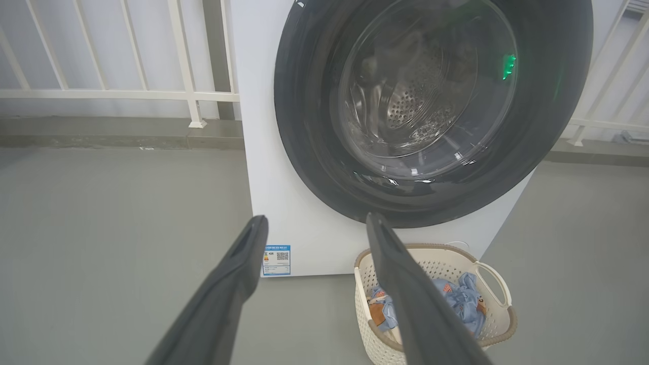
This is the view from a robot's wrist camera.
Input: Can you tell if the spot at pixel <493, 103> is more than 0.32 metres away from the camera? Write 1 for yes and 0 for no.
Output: 1
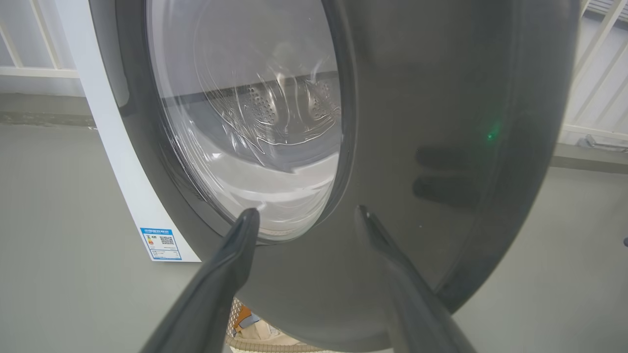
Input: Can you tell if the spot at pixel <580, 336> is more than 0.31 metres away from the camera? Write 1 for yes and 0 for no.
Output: 1
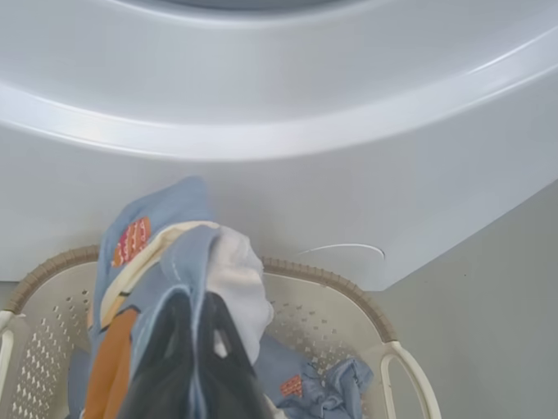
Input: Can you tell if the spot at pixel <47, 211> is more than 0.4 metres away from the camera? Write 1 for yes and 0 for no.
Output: 0
